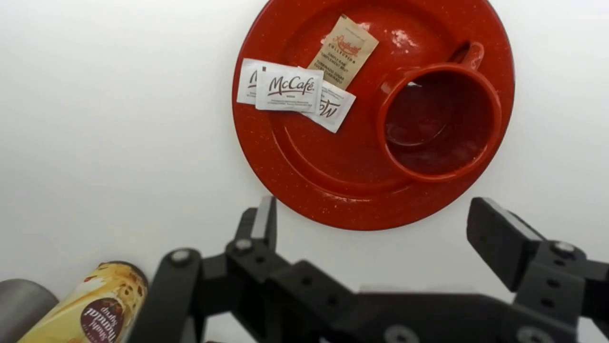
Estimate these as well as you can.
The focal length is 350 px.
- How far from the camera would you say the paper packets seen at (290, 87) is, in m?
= 0.330
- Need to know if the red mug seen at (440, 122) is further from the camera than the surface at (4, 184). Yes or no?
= no
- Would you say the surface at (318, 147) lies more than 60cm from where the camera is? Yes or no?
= no
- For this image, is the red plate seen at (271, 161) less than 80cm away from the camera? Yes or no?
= yes
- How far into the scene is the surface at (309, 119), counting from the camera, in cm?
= 35.5
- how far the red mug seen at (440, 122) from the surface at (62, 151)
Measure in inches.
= 16.1
